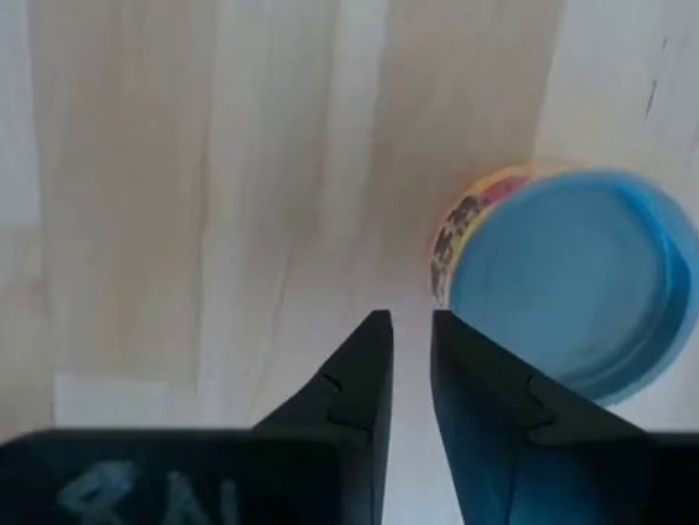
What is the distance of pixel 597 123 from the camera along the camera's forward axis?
0.13 metres

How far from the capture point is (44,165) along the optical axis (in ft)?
0.44

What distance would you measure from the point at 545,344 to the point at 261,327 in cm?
8.5

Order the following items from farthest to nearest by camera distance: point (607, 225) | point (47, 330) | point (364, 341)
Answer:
point (47, 330), point (607, 225), point (364, 341)

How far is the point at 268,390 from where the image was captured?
0.15m

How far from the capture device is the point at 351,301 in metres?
0.15

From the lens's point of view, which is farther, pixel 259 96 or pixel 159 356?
pixel 159 356

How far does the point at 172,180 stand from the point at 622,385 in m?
0.14

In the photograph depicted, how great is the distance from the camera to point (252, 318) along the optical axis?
148mm

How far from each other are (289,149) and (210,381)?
0.257 feet

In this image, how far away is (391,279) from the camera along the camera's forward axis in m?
0.14

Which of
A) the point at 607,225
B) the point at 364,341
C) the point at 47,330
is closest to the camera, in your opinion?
the point at 364,341

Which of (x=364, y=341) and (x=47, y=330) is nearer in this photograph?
(x=364, y=341)

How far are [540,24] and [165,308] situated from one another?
0.448ft

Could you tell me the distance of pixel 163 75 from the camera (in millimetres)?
129

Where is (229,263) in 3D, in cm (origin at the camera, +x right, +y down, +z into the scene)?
(-3.6, 0.0, 14.4)

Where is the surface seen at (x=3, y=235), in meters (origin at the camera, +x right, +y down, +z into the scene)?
(-0.103, -0.008, 0.141)

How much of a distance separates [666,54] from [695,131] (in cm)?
2.4

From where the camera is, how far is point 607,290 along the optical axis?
13.0cm

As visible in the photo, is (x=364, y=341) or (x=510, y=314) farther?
(x=510, y=314)

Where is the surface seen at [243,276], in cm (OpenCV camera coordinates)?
(-3.2, 0.4, 14.5)

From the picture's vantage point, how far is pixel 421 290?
14.7 cm
